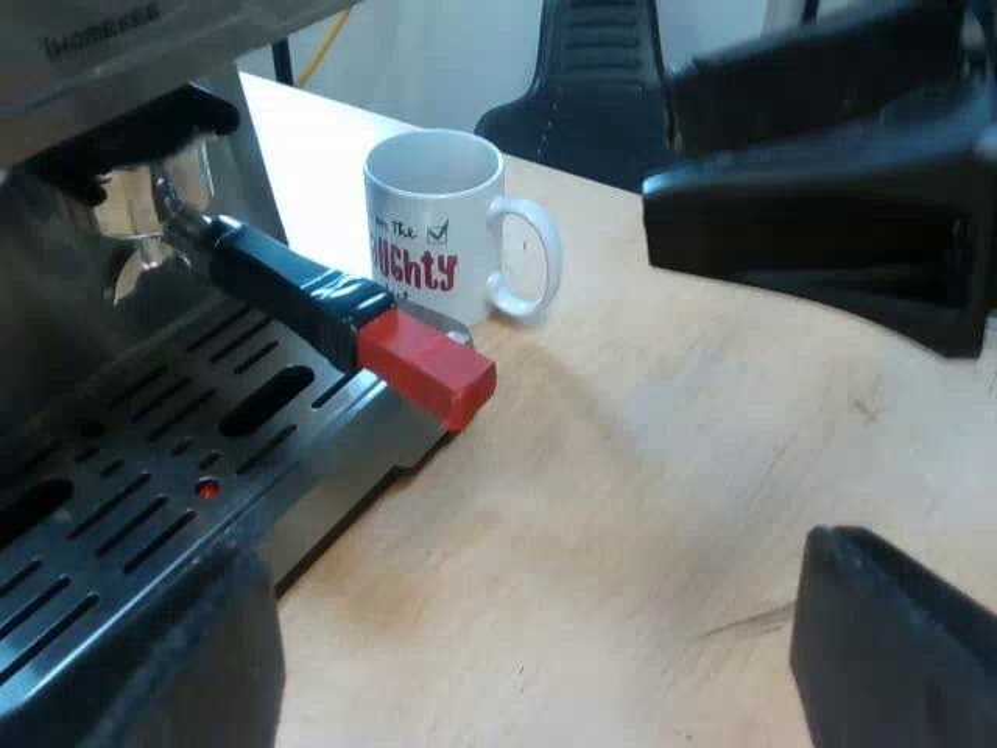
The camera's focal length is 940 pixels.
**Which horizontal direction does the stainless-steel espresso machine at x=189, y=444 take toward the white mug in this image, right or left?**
right

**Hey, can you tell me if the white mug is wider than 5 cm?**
yes

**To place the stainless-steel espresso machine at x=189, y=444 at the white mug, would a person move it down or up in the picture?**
up

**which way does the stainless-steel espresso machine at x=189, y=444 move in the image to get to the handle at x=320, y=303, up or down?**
up

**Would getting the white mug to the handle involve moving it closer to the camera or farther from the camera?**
closer

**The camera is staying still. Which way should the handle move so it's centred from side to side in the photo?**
right

